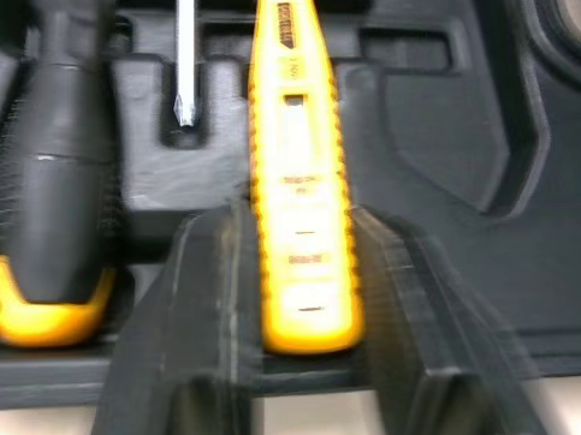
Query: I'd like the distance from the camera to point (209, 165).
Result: About 10.1 cm.
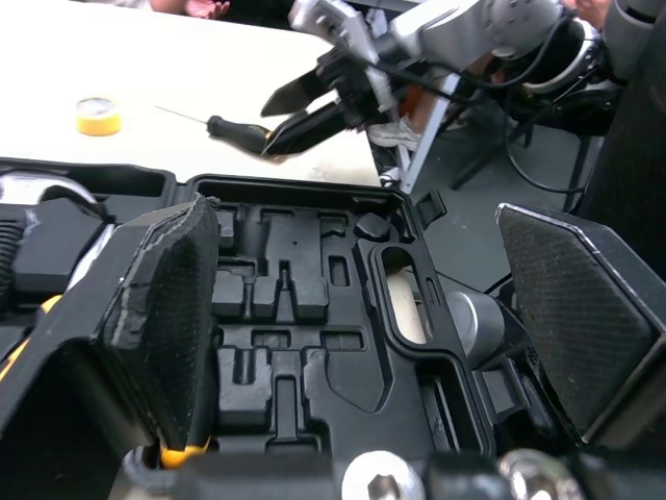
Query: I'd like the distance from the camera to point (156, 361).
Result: About 6.2 cm.
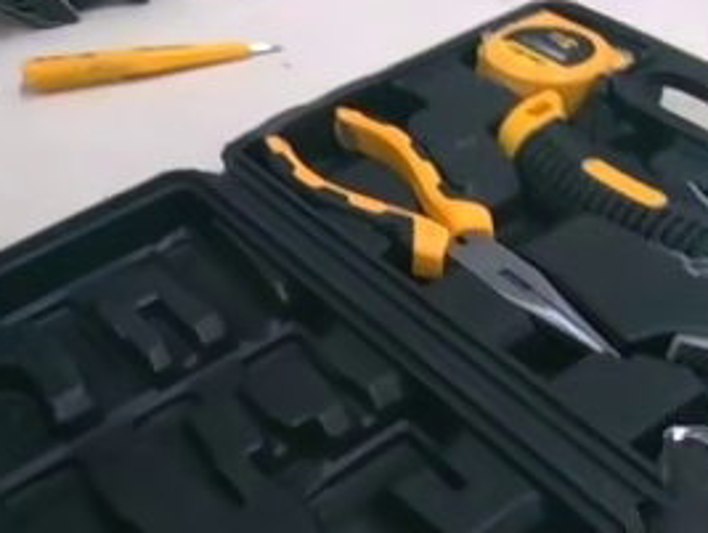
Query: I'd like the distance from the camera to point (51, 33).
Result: About 54.9 cm.
